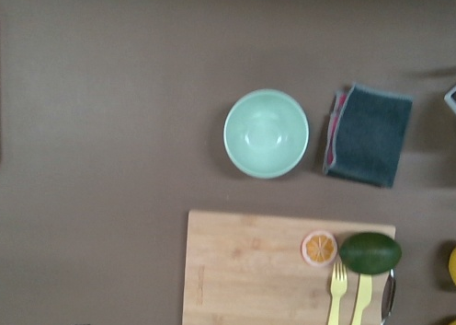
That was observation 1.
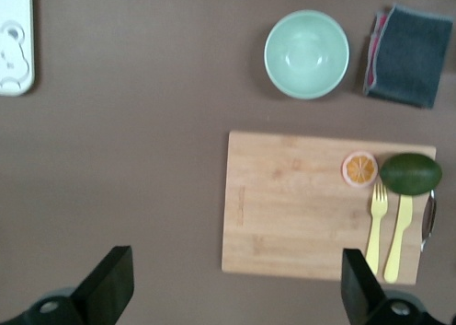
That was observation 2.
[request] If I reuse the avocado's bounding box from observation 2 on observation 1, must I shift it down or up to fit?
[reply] down
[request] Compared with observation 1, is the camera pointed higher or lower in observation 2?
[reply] lower
